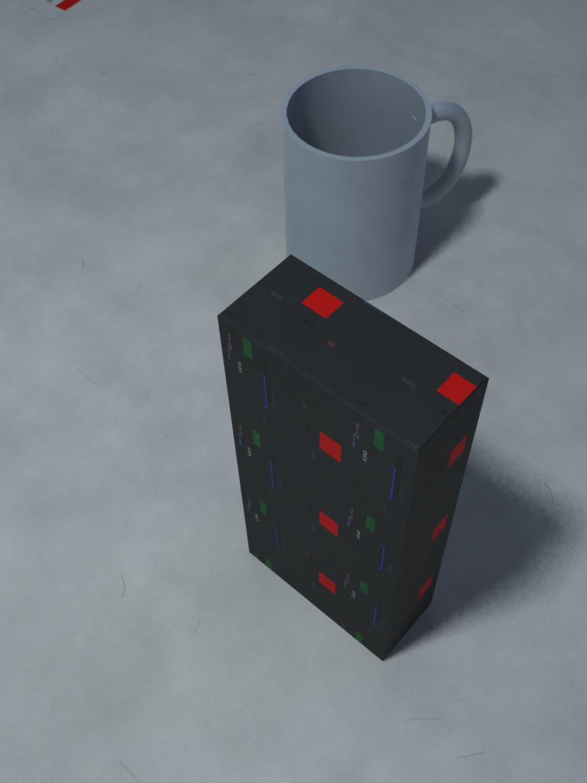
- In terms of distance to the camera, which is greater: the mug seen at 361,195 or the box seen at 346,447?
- the mug
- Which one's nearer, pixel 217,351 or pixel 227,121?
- pixel 217,351
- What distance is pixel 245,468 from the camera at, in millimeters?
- 367 millimeters
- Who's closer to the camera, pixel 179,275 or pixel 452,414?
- pixel 452,414
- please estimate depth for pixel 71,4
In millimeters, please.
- 713 millimeters
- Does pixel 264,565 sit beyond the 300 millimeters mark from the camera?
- yes
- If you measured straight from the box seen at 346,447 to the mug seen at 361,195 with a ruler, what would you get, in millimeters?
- 207 millimeters
